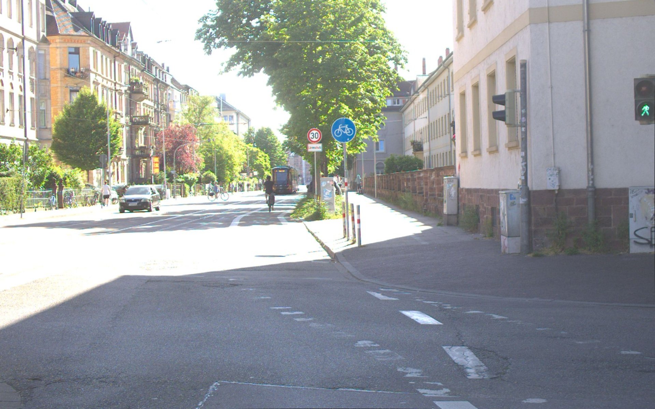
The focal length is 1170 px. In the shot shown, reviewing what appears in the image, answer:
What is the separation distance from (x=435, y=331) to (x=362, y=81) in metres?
37.8

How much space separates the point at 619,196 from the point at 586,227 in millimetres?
739

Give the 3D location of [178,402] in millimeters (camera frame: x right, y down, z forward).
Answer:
(-1022, 1393, 8120)

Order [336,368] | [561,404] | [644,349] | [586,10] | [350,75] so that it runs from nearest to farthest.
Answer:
[561,404] < [336,368] < [644,349] < [586,10] < [350,75]

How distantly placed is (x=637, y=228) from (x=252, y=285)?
638 centimetres

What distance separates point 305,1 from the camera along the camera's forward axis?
4890 cm

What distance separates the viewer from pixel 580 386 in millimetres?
8780

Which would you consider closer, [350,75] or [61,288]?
[61,288]

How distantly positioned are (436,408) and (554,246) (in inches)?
471

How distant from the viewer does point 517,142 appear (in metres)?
22.4

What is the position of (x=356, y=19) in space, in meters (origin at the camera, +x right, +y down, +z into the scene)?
(1.30, -7.46, 48.48)

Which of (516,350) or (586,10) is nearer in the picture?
(516,350)

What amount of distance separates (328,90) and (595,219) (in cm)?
2937

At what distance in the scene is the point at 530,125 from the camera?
19.7m

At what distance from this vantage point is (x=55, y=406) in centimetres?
794

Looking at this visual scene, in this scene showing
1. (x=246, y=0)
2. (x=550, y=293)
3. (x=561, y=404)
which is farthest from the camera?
(x=246, y=0)

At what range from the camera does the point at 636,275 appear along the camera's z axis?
16863 mm

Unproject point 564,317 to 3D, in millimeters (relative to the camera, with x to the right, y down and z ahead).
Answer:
(2644, 1294, 12938)

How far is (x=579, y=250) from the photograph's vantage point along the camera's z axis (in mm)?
19238

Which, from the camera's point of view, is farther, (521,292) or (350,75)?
(350,75)

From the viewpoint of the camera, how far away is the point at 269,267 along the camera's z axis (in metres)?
21.3

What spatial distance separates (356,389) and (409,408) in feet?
2.73

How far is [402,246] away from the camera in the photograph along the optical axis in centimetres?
2443
